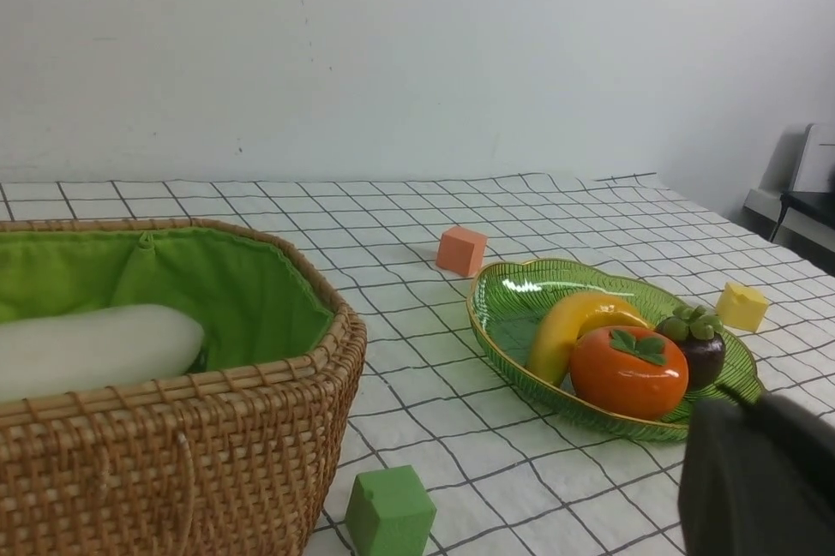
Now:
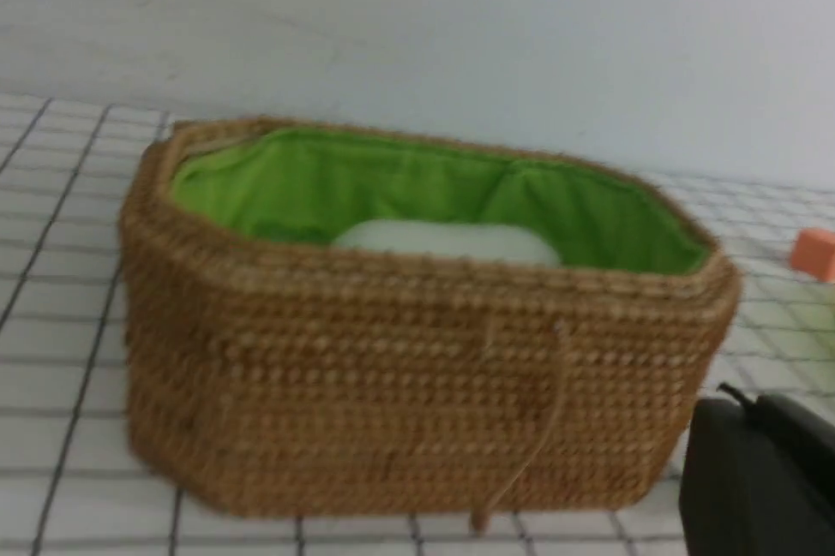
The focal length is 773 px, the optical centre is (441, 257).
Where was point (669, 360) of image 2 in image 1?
[298, 438]
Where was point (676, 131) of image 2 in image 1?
[332, 139]
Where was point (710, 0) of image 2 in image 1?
[344, 16]
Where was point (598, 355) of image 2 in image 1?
[229, 453]
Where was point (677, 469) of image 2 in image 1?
[334, 510]
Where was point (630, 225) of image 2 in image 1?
[268, 286]
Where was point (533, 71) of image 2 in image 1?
[177, 93]
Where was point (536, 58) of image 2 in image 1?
[178, 81]
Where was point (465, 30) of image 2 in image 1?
[92, 56]
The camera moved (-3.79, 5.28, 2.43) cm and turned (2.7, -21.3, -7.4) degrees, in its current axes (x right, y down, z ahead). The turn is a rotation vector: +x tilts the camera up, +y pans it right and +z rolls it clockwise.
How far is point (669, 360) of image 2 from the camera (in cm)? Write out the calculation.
Same point in image 1: (298, 438)
Lens distortion: small
Corrected for the turn = (298, 438) rotated by (-2.7, 21.3, 7.4) degrees = (563, 475)
Disparity in y = 475 - 360 = 115 px
Pixels from centre = 475 - 257 = 218 px
Depth = (focal length * move down - pixels from centre * move ahead) / disparity = (773 * 5.28 - 218 * 2.43) / 115 = (4081.44 - 529.74) / 115 = 3551.7 / 115 = 30.9 cm
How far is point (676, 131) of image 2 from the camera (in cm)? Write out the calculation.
Same point in image 1: (332, 139)
Lens distortion: small
Corrected for the turn = (332, 139) rotated by (-2.7, 21.3, 7.4) degrees = (637, 180)
Disparity in y = 180 - 131 = 49 px
Pixels from centre = 180 - 257 = -77 px
Depth = (focal length * move down - pixels from centre * move ahead) / disparity = (773 * 5.28 - (-77) * 2.43) / 49 = (4081.44 - (-187.11)) / 49 = 4268.55 / 49 = 87.1 cm
